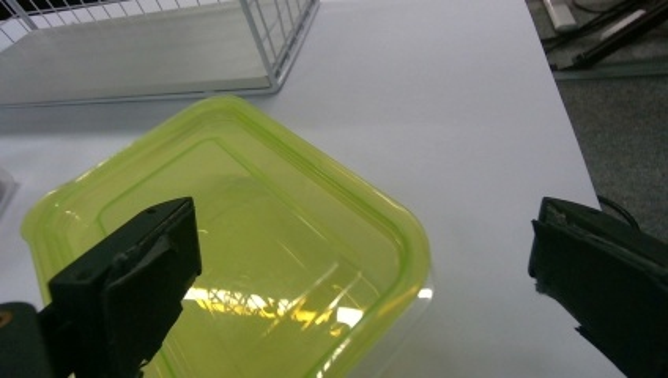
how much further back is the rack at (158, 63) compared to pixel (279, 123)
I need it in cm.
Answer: 6.5
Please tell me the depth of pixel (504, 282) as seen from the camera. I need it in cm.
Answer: 14.6
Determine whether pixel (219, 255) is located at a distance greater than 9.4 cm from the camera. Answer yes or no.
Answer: yes
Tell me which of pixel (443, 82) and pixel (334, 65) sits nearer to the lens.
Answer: pixel (443, 82)
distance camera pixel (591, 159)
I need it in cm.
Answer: 75.7
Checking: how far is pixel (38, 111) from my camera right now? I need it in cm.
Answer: 32.8
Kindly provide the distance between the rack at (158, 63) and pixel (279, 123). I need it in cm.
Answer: 15.1
